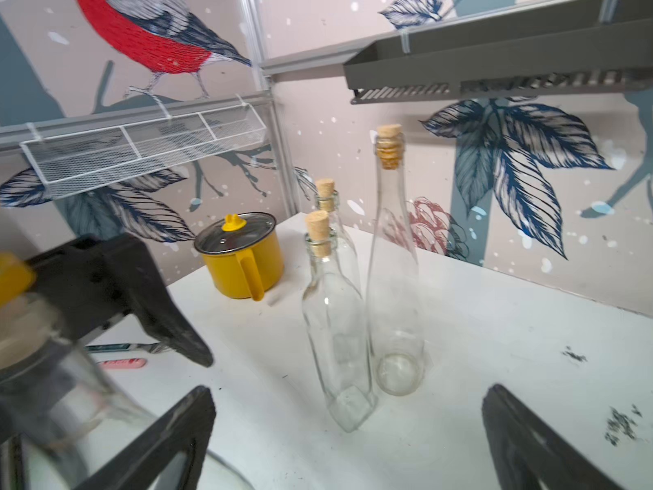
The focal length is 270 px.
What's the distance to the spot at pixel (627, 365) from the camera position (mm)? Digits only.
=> 354
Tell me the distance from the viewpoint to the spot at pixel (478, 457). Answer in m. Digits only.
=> 0.309
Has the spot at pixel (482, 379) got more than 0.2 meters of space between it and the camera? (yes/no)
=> yes
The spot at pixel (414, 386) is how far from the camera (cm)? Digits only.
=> 38.2
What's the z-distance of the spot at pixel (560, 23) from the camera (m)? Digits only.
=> 0.335
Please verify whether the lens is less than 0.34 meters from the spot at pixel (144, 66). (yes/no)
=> no
